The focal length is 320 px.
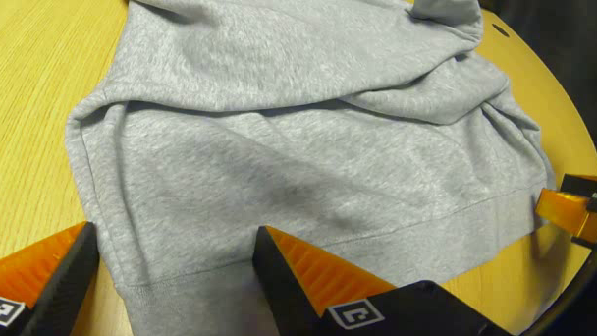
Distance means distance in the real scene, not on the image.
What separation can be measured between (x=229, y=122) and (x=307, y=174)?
6.2cm

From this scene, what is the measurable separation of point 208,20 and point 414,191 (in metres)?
0.203

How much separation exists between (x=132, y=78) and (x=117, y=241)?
119 millimetres

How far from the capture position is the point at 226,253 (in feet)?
0.485

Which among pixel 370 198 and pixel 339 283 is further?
pixel 370 198

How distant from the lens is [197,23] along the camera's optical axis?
0.208m

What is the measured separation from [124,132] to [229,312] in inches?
5.05

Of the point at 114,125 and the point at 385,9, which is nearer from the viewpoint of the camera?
the point at 114,125

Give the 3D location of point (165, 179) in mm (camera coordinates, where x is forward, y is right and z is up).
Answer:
(158, -70, -8)

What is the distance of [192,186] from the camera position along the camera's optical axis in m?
0.162

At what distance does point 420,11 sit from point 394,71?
15.6 cm

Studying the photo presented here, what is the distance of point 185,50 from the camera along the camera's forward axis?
20.0 cm

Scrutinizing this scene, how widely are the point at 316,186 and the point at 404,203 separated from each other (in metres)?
0.061

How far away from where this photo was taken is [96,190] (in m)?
0.138

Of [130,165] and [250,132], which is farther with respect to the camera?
[250,132]

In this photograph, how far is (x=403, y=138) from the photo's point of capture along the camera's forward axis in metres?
0.229

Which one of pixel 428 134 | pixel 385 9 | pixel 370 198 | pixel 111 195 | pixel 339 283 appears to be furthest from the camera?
pixel 385 9

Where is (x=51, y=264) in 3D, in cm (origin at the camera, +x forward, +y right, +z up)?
(9.0, -8.8, -5.0)

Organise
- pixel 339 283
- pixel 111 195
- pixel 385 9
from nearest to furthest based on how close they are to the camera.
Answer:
pixel 339 283
pixel 111 195
pixel 385 9

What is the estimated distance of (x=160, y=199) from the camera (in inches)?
5.93

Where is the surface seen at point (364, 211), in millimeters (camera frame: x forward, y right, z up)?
(180, 40, -29)

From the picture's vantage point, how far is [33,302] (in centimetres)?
6.7

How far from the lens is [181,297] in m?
0.129
